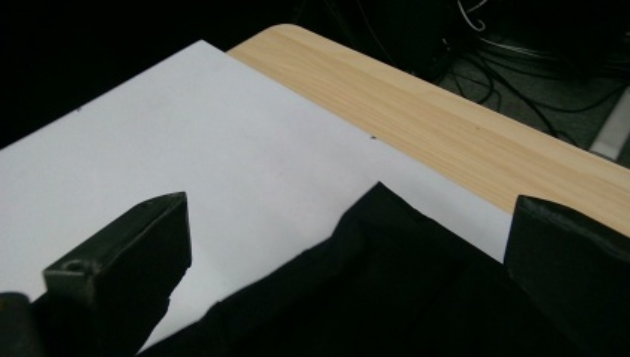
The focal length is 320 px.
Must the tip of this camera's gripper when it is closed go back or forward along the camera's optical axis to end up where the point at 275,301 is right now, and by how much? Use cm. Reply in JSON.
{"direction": "forward", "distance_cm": 3.4}

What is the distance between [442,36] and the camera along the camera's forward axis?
114.2cm

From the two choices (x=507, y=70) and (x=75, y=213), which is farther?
(x=507, y=70)

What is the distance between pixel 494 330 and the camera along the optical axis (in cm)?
13.5

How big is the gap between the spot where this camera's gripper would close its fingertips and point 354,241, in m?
0.051

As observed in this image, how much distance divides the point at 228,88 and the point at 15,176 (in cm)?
15.8

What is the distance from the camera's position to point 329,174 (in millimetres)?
200

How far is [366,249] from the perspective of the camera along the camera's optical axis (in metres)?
0.156

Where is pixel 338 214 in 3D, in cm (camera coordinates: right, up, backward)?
(1.3, -2.1, -18.3)

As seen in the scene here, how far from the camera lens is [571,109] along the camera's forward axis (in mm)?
1126

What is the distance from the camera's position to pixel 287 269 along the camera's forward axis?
16.1 centimetres

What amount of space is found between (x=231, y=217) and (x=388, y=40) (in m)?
1.149

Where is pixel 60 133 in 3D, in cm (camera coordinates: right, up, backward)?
(-19.2, 3.4, -24.2)

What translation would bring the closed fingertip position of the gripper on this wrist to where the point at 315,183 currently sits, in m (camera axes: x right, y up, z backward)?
(-0.008, 0.003, -0.085)

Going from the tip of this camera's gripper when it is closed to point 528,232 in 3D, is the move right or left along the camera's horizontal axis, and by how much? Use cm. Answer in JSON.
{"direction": "right", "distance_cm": 4.5}

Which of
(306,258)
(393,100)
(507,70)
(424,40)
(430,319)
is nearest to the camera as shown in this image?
(430,319)

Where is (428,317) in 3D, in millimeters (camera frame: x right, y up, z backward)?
(50, -61, -142)

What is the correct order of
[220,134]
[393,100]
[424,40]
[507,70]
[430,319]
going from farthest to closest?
[507,70], [424,40], [393,100], [220,134], [430,319]

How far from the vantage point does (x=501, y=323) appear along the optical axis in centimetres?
13.5

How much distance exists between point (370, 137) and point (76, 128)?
22.1 cm

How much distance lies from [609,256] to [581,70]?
137.4 centimetres

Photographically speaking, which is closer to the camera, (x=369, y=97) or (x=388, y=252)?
(x=388, y=252)

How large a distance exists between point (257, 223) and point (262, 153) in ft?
0.172

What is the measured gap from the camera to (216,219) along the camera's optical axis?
187 mm

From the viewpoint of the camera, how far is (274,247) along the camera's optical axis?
17.4cm

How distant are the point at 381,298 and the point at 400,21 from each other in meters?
1.140

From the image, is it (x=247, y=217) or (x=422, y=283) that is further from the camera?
(x=247, y=217)
